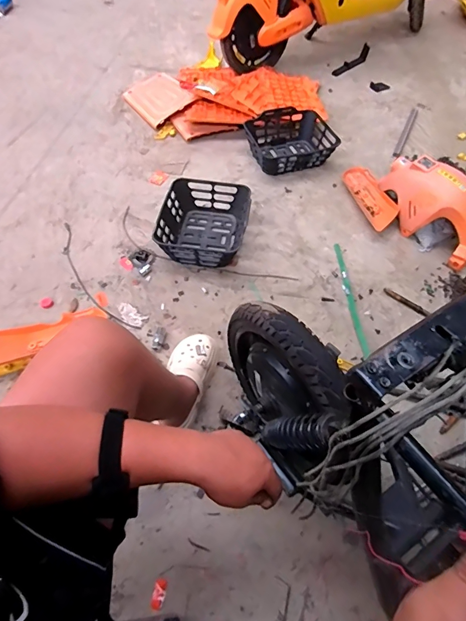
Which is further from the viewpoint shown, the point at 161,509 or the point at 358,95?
the point at 358,95

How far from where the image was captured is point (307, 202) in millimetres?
1543

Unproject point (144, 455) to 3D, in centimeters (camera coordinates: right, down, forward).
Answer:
(-9.1, 14.9, 40.0)

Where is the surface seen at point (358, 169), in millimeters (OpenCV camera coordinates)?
(533, -599, 1631)

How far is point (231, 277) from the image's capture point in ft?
4.212

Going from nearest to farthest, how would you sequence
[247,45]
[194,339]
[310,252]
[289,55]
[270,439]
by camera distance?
1. [270,439]
2. [194,339]
3. [310,252]
4. [247,45]
5. [289,55]

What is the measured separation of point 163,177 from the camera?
1.601 metres

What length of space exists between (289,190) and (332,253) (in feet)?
1.241

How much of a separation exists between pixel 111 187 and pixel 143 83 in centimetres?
85.7

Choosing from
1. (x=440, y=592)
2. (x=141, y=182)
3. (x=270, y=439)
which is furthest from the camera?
(x=141, y=182)

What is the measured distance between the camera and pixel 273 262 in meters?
1.319

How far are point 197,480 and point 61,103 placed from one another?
213.4 centimetres

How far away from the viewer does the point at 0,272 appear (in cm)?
126.3

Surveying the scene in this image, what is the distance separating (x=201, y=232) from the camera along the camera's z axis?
139.1 cm

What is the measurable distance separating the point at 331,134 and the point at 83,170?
3.543 ft

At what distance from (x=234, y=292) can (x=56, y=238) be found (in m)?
0.672

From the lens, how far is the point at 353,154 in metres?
1.768

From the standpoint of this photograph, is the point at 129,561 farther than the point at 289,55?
No

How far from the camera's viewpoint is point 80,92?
2.067m

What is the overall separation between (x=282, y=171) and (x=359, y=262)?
0.534 meters

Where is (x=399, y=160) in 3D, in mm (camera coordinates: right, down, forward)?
(626, -565, 1445)

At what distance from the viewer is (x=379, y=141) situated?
1816 mm

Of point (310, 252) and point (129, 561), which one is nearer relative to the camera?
point (129, 561)
